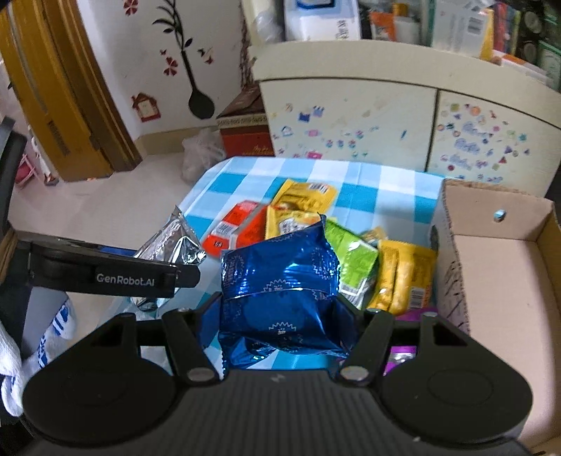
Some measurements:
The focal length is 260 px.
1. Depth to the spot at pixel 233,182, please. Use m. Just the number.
0.436
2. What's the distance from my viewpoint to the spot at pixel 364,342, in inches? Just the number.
2.7
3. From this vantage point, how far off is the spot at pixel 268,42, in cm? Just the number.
31.0
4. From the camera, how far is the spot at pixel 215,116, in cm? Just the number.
98.6
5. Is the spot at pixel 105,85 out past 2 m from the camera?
no
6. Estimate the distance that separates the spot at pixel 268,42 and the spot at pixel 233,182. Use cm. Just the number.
24.1
